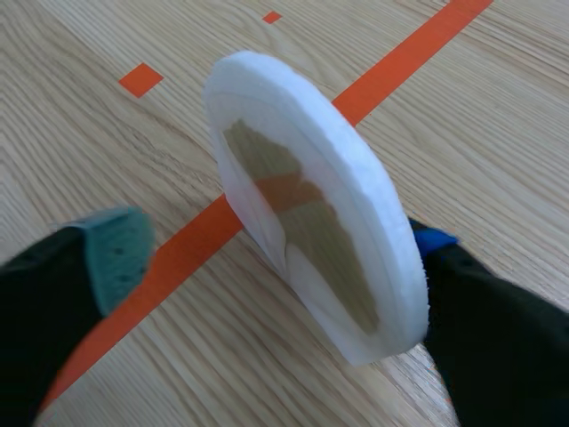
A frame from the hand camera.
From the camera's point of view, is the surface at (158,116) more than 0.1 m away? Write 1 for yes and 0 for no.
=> 1
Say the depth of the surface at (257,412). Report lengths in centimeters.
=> around 12.6 cm
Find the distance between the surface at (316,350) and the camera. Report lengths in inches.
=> around 5.3 in
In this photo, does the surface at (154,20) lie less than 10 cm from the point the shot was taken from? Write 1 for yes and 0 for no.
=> 0
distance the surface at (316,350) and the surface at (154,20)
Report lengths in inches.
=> around 8.6 in
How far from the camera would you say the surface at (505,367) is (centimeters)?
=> around 6.9 cm
